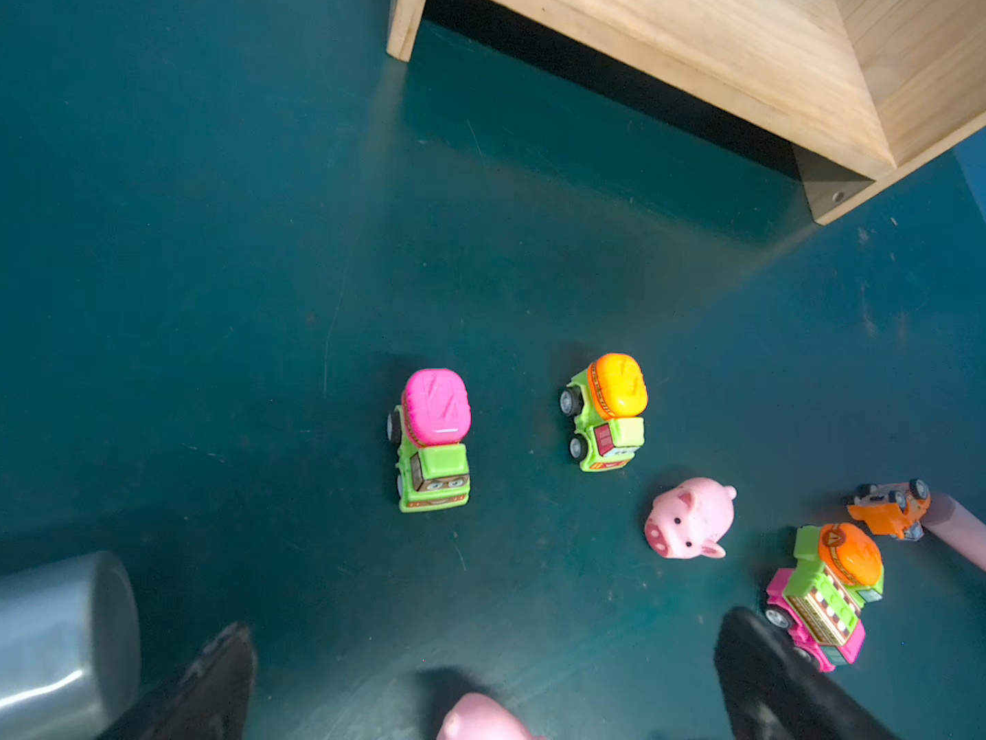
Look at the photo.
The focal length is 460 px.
Trimming the picture from its left side, which would disappear sooner: the orange vehicle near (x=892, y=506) or the silver cylinder near (x=8, y=658)?
the silver cylinder

If the silver cylinder near (x=8, y=658) and the orange vehicle were lined up directly in front of the lens without changing how far each is from it, which would be at least partly hidden, the silver cylinder near (x=8, y=658) or the orange vehicle?
the orange vehicle

Which statement about distance from the camera is false: the orange vehicle is nearer or the silver cylinder near (x=8, y=658) is nearer?
the orange vehicle is nearer

If this photo were rotated a quarter turn clockwise, would the orange vehicle end up above or below the silver cylinder near (x=8, y=658)?
below

